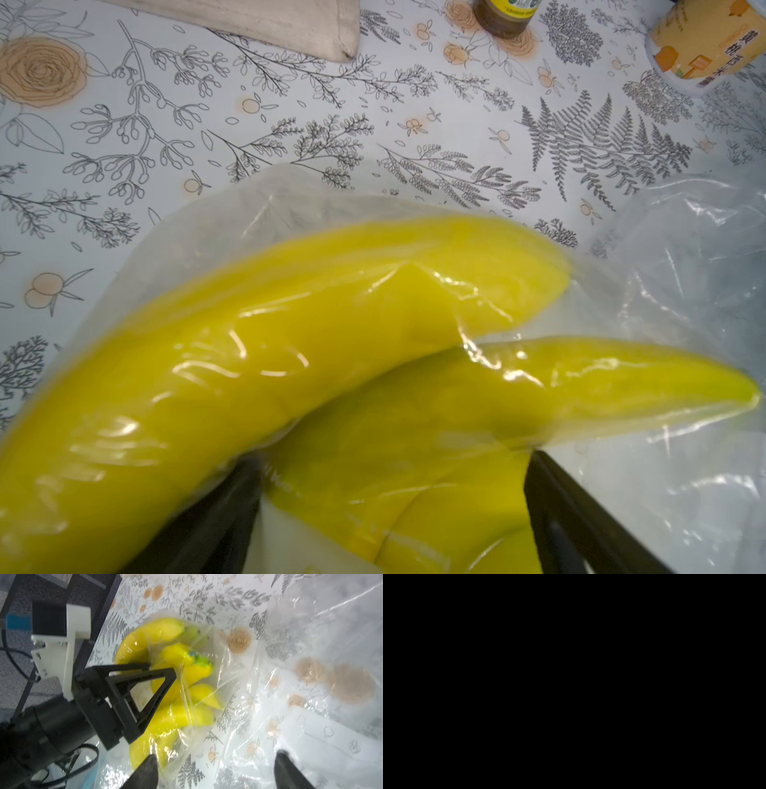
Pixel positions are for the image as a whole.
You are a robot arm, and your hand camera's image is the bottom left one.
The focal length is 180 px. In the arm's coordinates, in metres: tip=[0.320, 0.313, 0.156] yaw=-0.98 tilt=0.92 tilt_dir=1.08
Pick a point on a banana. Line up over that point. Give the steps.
Banana: pixel (177, 718)
Going straight down, the gripper lands at: (279, 742)
Gap right in the image ≈ -0.112 m
Gap up in the image ≈ 0.025 m
Image right, in the arm's axes = (cos(yaw), sin(yaw)) = (cos(-0.98), sin(-0.98)) = (0.557, -0.830)
Image up, in the arm's axes = (-sin(yaw), cos(yaw)) = (0.830, 0.557)
Move = gap right × image right + gap up × image up = -0.112 × (0.557, -0.830) + 0.025 × (0.830, 0.557) = (-0.042, 0.107) m
Target = tip + move = (0.320, 0.313) + (-0.042, 0.107) = (0.278, 0.420) m
Length of the move = √((-0.042)² + 0.107²) = 0.115 m
Already lined up (within 0.02 m)? 0.115 ≥ 0.02, so no
